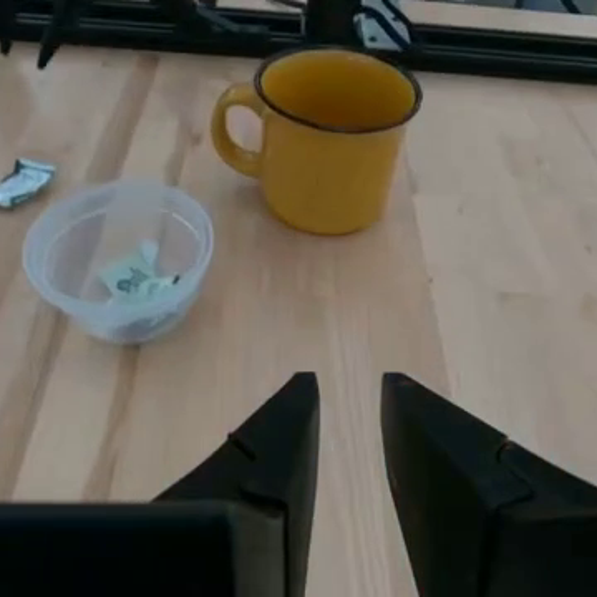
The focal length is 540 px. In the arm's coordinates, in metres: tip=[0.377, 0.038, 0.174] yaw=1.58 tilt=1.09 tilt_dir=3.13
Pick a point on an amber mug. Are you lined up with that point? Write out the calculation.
Amber mug: pixel (334, 100)
Where the gripper would land if lowered vertically: below the image
Error right in the image: about 0.021 m
Error up in the image: about 0.323 m
Image right, in the arm's axes = (cos(yaw), sin(yaw)) = (cos(1.58), sin(1.58)) = (-0.009, 1.000)
Image up, in the arm's axes = (-sin(yaw), cos(yaw)) = (-1.000, -0.009)
Move = error right * image right + error up * image up = 0.021 * (-0.009, 1.000) + 0.323 * (-1.000, -0.009) = (-0.323, 0.018) m
Target = tip + move = (0.377, 0.038) + (-0.323, 0.018) = (0.054, 0.056) m
Length of the move = sqrt((-0.323)^2 + 0.018^2) = 0.324 m
Lined up (within 0.02 m)? 0.324 >= 0.02, so no
